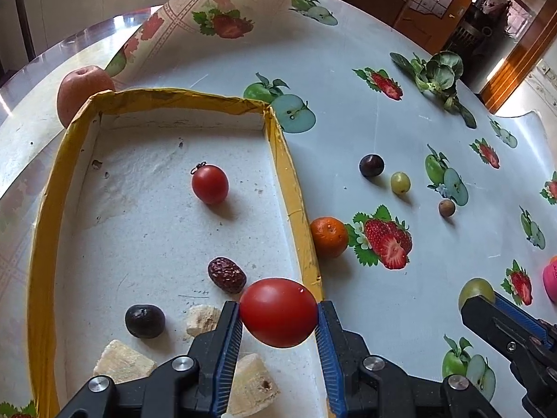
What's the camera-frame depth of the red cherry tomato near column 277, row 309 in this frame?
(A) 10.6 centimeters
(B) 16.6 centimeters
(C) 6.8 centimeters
A

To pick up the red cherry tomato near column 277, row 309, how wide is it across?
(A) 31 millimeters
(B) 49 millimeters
A

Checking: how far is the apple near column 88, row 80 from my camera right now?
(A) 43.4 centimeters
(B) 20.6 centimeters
B

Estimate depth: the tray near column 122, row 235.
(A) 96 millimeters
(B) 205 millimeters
B

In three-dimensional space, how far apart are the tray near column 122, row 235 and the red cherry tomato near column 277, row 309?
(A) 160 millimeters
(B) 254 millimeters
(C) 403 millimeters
A

